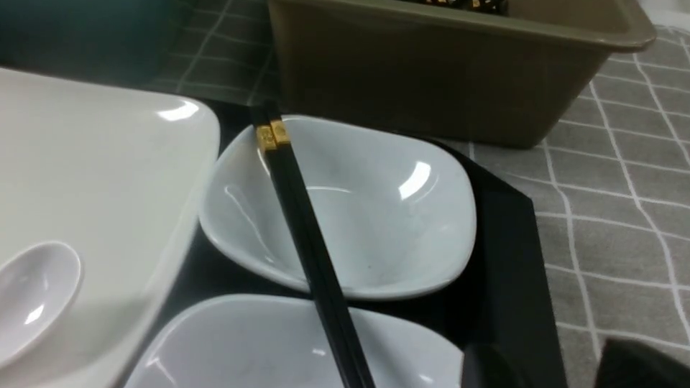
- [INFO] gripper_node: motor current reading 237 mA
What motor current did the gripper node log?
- 237 mA
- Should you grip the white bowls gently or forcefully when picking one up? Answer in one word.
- Gently
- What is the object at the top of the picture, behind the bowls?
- It is a brown, open-topped bin.
- Measure how far the point at <560, 171> and the chopsticks at <312, 260> are from each other.
- 20.8 cm.
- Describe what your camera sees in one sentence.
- Black chopsticks with gold bands lie across two white bowls on a black surface, with a white tray and spoon on the left, a brown bin behind and a grey cloth with a white grid on the right.
- Which is further into the scene, the point at <614, 149> or the point at <48, 189>?
- The point at <614, 149>.
- How much distance separates the camera from the chopsticks at <312, 260>?
- 26.6 cm.
